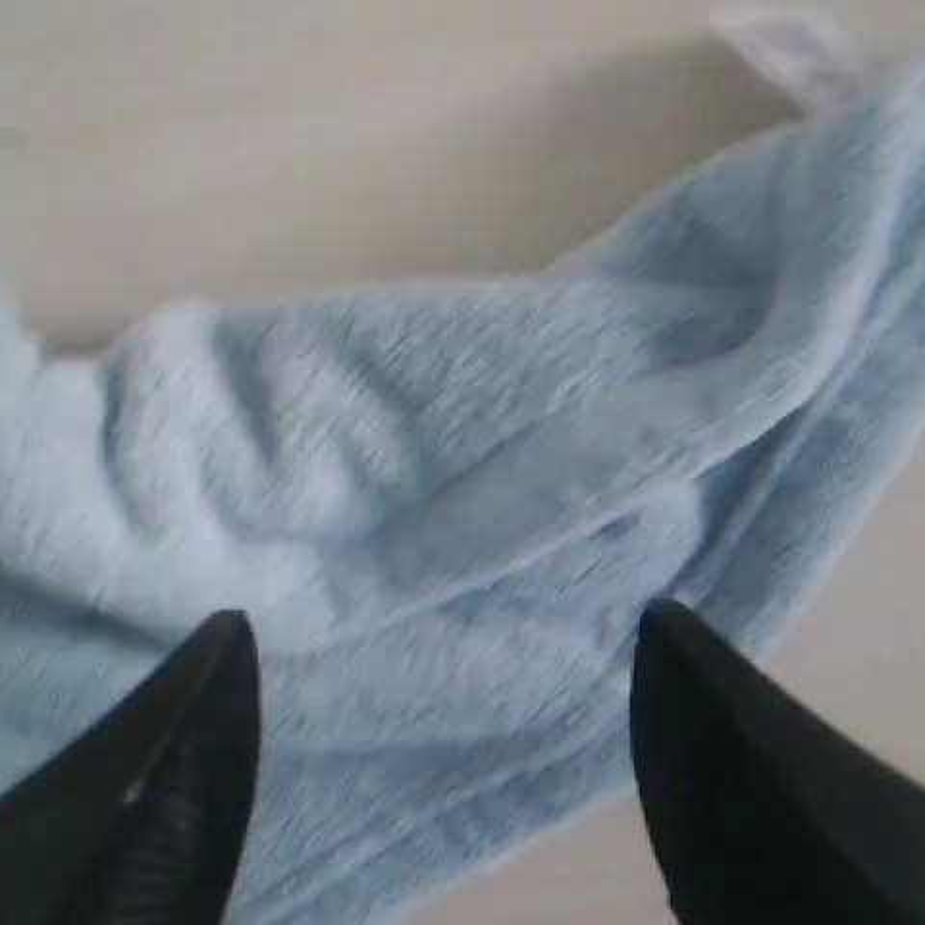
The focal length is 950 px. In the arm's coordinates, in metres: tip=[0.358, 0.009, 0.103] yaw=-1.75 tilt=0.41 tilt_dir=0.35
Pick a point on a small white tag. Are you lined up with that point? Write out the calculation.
Small white tag: pixel (800, 49)
Going straight down, the gripper lands at: (516, 570)
Error right in the image ~ 0.057 m
Error up in the image ~ 0.115 m
Image right, in the arm's axes = (cos(yaw), sin(yaw)) = (cos(-1.75), sin(-1.75)) = (-0.178, -0.984)
Image up, in the arm's axes = (-sin(yaw), cos(yaw)) = (0.984, -0.178)
Move = error right * image right + error up * image up = 0.057 * (-0.178, -0.984) + 0.115 * (0.984, -0.178) = (0.103, -0.077) m
Target = tip + move = (0.358, 0.009) + (0.103, -0.077) = (0.461, -0.068) m
Distance to move = sqrt(0.103**2 + (-0.077)**2) = 0.129 m
Lined up (within 0.02 m)? 0.129 >= 0.02, so no
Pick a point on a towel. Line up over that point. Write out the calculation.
Towel: pixel (444, 480)
Going straight down, the gripper lands at: (516, 570)
Error right in the image ~ -0.016 m
Error up in the image ~ 0.019 m
Image right, in the arm's axes = (cos(yaw), sin(yaw)) = (cos(-1.75), sin(-1.75)) = (-0.178, -0.984)
Image up, in the arm's axes = (-sin(yaw), cos(yaw)) = (0.984, -0.178)
Move = error right * image right + error up * image up = -0.016 * (-0.178, -0.984) + 0.019 * (0.984, -0.178) = (0.022, 0.012) m
Target = tip + move = (0.358, 0.009) + (0.022, 0.012) = (0.380, 0.021) m
Distance to move = sqrt(0.022**2 + 0.012**2) = 0.025 m
Lined up before the move (within 0.02 m)? 0.025 >= 0.02, so no
